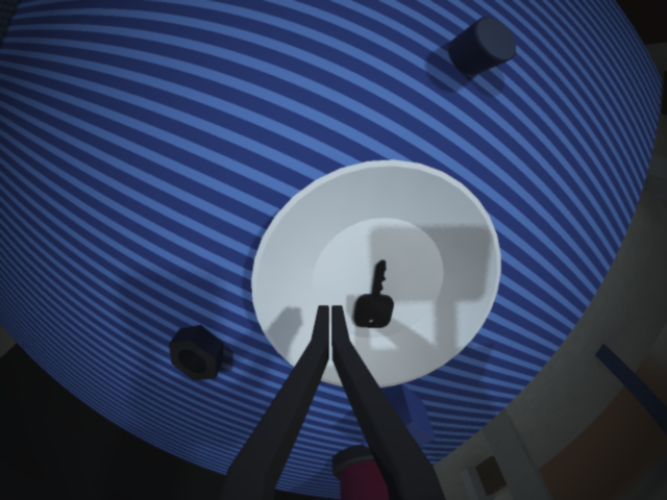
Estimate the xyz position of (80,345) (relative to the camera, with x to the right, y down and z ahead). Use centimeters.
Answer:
(-28.6, 10.8, 19.5)

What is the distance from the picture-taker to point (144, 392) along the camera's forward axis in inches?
8.45

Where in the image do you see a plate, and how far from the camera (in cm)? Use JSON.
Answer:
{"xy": [346, 251], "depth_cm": 16.0}

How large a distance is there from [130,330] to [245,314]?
12.2cm

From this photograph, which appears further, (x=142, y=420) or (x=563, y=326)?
(x=142, y=420)

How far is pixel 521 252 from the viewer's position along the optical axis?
0.169 m

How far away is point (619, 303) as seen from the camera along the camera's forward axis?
114.5 centimetres

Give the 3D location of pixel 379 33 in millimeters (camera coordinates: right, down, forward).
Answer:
(27, -125, 119)

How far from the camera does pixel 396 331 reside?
182mm

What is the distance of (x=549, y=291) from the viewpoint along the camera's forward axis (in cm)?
18.3

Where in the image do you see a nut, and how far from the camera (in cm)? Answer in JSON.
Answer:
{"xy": [200, 345], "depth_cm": 16.7}

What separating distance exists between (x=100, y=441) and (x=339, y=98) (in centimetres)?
62.4

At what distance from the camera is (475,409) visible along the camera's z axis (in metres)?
0.234

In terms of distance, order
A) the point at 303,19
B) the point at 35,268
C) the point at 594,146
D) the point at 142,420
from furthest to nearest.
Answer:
the point at 142,420 > the point at 35,268 > the point at 594,146 > the point at 303,19

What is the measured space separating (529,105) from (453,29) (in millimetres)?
73

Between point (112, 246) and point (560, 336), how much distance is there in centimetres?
42.6

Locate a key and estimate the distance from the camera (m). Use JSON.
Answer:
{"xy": [374, 303], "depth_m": 0.170}

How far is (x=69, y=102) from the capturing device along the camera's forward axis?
0.115 m

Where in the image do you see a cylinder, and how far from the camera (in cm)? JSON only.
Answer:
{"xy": [482, 46], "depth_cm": 9.2}

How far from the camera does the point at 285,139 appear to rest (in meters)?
0.141

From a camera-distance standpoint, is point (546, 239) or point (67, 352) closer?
point (546, 239)
